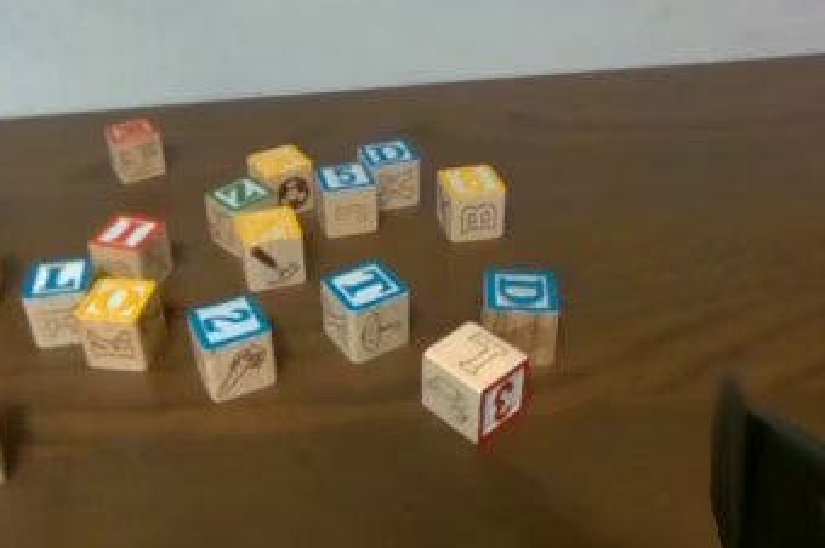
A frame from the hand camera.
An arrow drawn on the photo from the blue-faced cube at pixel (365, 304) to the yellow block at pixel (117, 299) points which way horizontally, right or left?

left

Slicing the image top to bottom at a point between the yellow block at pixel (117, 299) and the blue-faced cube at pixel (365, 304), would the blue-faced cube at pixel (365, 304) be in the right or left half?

right

